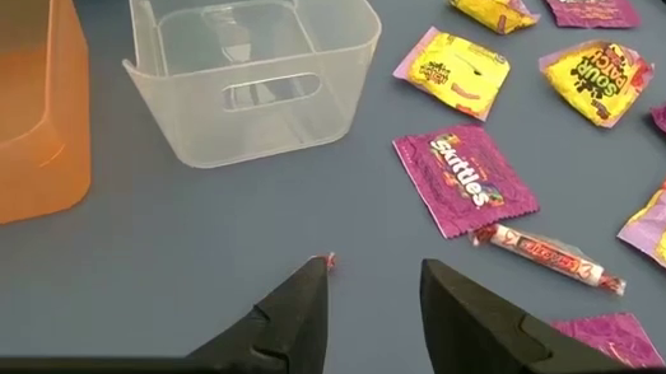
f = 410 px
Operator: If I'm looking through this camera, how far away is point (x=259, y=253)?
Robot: about 238 millimetres
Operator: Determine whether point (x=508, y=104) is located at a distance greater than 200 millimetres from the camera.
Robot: yep
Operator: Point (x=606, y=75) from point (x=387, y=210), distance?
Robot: about 211 millimetres
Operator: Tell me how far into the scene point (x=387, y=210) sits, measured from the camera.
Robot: about 260 millimetres
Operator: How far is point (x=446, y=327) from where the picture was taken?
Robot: about 84 millimetres
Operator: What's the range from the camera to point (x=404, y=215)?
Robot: about 258 millimetres
